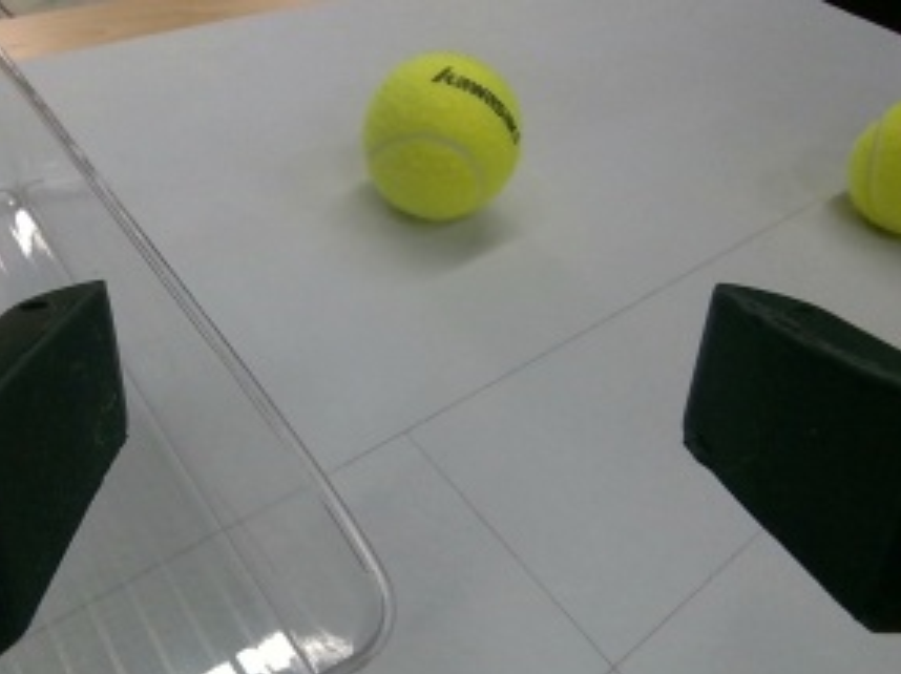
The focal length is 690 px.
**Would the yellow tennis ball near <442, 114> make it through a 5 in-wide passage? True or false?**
true

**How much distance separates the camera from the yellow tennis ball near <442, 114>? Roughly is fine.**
10 in

